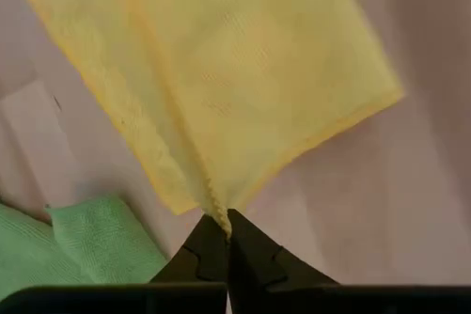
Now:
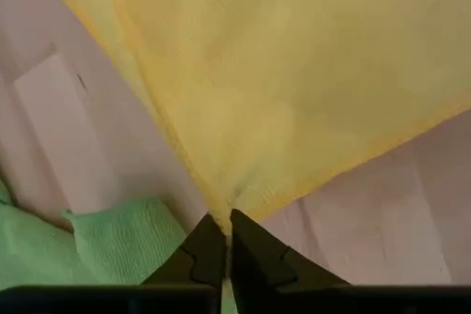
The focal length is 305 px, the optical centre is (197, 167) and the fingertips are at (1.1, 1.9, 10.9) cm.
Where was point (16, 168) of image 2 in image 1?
[0, 170]
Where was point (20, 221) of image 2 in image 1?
[4, 215]
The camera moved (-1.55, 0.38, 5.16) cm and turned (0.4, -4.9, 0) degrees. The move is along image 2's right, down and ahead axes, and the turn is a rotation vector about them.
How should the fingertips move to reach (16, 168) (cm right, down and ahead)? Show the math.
Match in image 1: (0, 170)
Lens distortion: small
Corrected for the turn = (0, 170) rotated by (-0.4, 4.9, 0) degrees = (35, 172)
Parallax in x = 35 - 16 = 19 px
Pixels from centre = 35 - 197 = -162 px
Depth = (focal length * move right - pixels from centre * move ahead) / parallax = (305 * (-1.55) - (-162) * 5.16) / 19 = (-472.75 - (-835.92)) / 19 = 363.17 / 19 = 19.1 cm
Right of the camera: about -11.5 cm
Down from the camera: about 0.1 cm
Offset = (right, down, depth) - fingertips = (-11.5, 0.1, 19.1) - (1.1, 1.9, 10.9) = (-12.6, -1.8, 8.2) cm
Would the fingertips close on that exact spot? no
